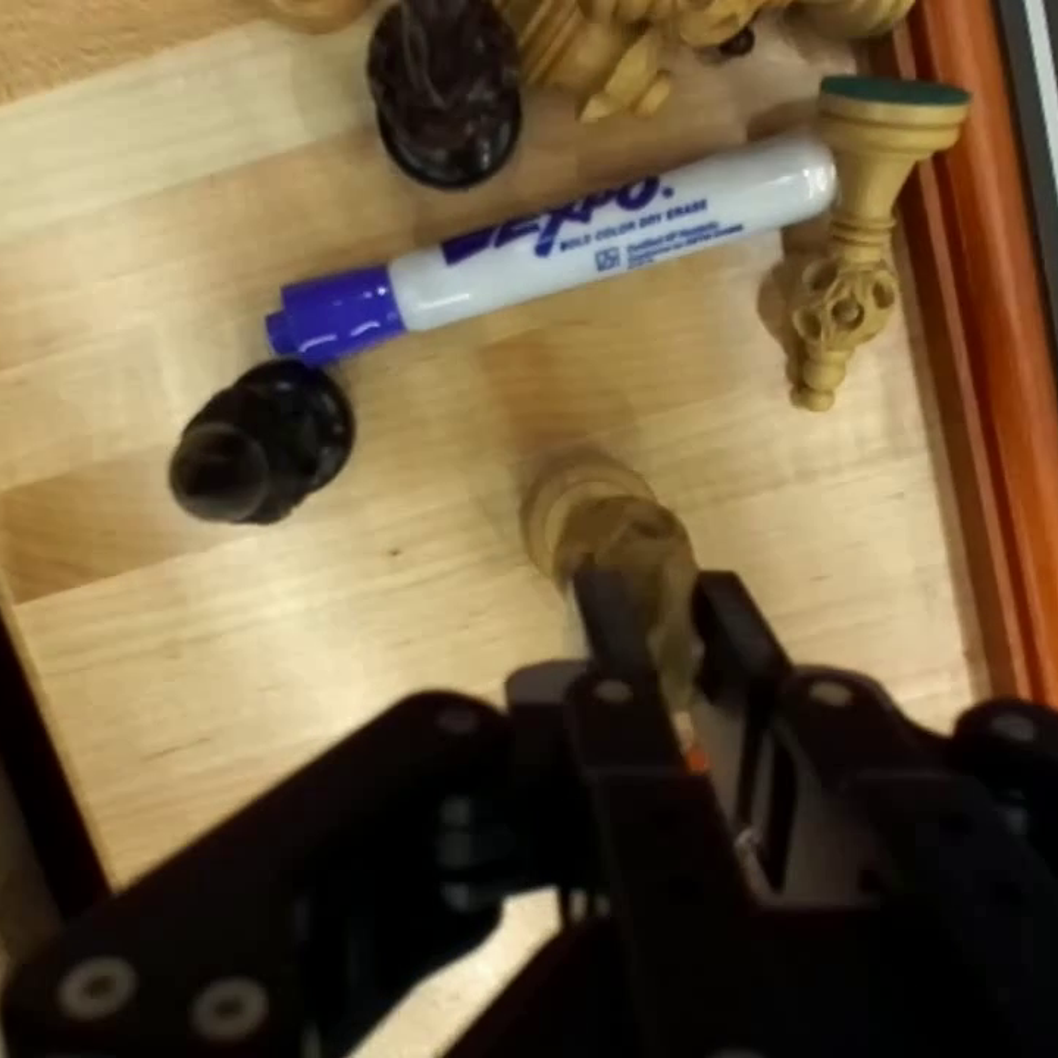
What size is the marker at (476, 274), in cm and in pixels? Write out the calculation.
Actual size ≈ 12.1 cm
Edge pixels: (270, 338), (833, 165)
Size in the image = √((833 − 270)² + (338 − 165)²) = 589 px
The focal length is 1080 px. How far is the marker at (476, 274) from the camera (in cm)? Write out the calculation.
Distance from the camera = focal length × actual size ÷ size in the image = 1080 × 12.1 ÷ 589 = 22.2 cm
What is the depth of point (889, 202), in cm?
21.1
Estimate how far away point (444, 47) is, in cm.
17.4
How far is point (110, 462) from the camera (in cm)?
25.4
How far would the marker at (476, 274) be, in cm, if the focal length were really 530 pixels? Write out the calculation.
Distance from the camera = focal length × actual size ÷ size in the image = 530 × 12.1 ÷ 589 = 10.9 cm
